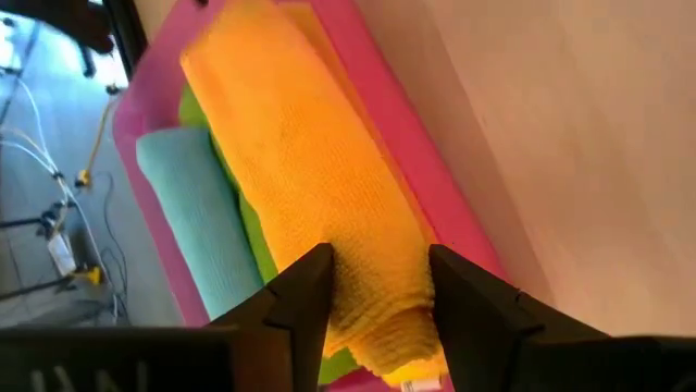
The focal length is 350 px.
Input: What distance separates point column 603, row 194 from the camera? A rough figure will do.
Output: 6 in
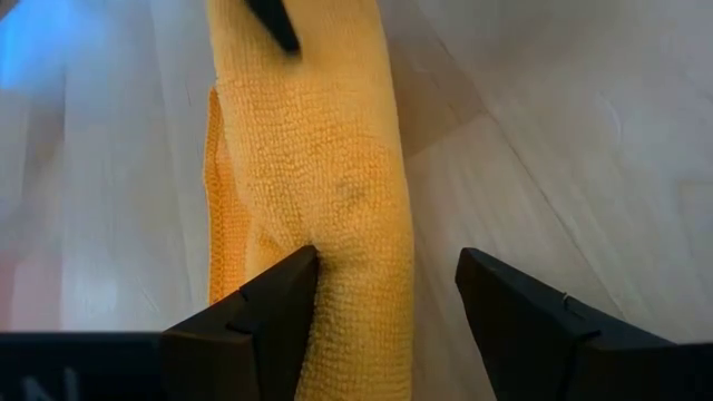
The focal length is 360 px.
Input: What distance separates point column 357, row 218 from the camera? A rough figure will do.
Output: 4 in
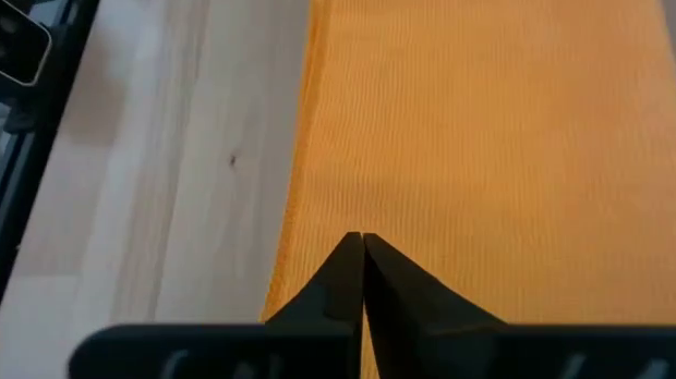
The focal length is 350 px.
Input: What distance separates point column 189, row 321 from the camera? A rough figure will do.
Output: 6 in
